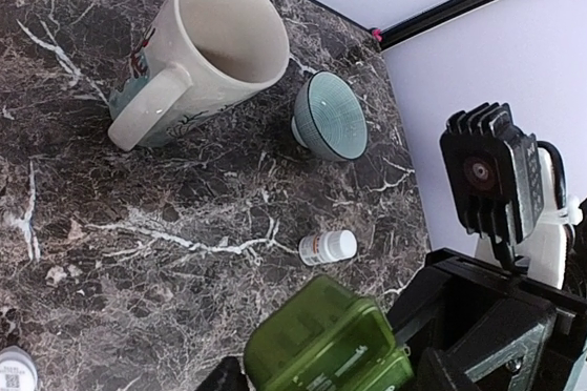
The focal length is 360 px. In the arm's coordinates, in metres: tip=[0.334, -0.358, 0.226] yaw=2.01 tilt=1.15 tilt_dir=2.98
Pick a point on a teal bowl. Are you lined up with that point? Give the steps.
Teal bowl: pixel (334, 126)
Going straight down, the gripper lands at: (335, 371)
Gap right in the picture ≈ 0.225 m
Gap up in the picture ≈ 0.267 m
Picture right, in the arm's axes = (cos(yaw), sin(yaw)) = (cos(2.01), sin(2.01)) = (-0.425, 0.905)
Picture up, in the arm's axes = (-sin(yaw), cos(yaw)) = (-0.905, -0.425)
Move = gap right × picture right + gap up × picture up = 0.225 × (-0.425, 0.905) + 0.267 × (-0.905, -0.425) = (-0.337, 0.090) m
Target = tip + move = (0.334, -0.358) + (-0.337, 0.090) = (-0.003, -0.268) m
Length of the move = √((-0.337)² + 0.090²) = 0.349 m
Lined up (within 0.02 m)? 0.349 ≥ 0.02, so no
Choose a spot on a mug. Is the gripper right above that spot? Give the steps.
Mug: pixel (213, 47)
Going straight down, the gripper lands at: (335, 371)
Gap right in the picture ≈ 0.010 m (as if seen from straight overhead; perspective puts the point's pixel left of the landing spot)
Gap up in the picture ≈ 0.213 m
Picture right, in the arm's axes = (cos(yaw), sin(yaw)) = (cos(2.01), sin(2.01)) = (-0.425, 0.905)
Picture up, in the arm's axes = (-sin(yaw), cos(yaw)) = (-0.905, -0.425)
Move = gap right × picture right + gap up × picture up = 0.010 × (-0.425, 0.905) + 0.213 × (-0.905, -0.425) = (-0.197, -0.081) m
Target = tip + move = (0.334, -0.358) + (-0.197, -0.081) = (0.137, -0.439) m
Length of the move = √((-0.197)² + (-0.081)²) = 0.213 m
Lined up (within 0.02 m)? 0.213 ≥ 0.02, so no
